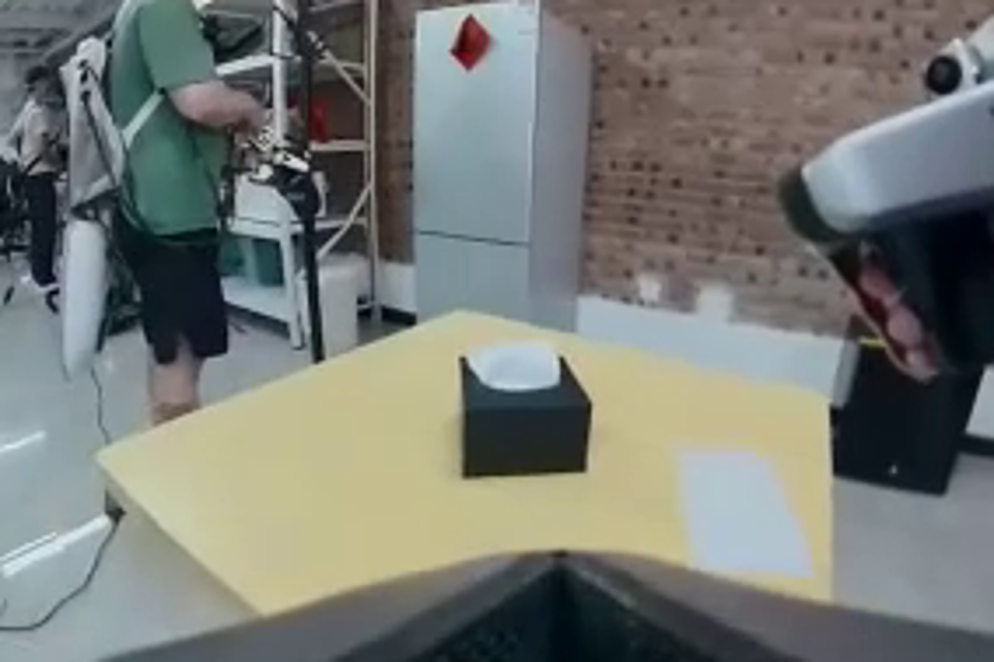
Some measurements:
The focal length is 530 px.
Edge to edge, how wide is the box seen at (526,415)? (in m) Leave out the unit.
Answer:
0.107
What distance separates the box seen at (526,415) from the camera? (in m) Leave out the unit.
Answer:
0.439
